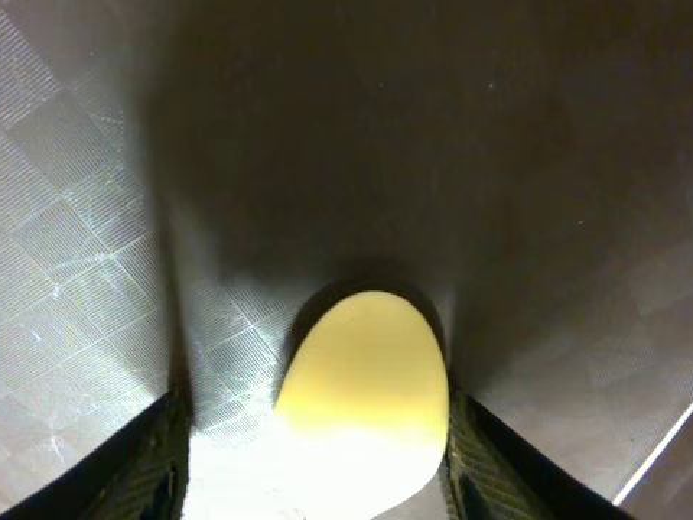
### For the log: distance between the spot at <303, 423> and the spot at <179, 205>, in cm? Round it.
Roughly 4 centimeters.

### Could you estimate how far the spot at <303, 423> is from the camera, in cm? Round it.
Its depth is about 8 centimeters.

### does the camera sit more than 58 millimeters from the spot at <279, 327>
yes

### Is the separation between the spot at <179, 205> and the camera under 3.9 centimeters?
no

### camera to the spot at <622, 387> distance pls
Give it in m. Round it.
About 0.10 meters.

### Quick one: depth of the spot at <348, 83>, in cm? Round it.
About 7 centimeters.

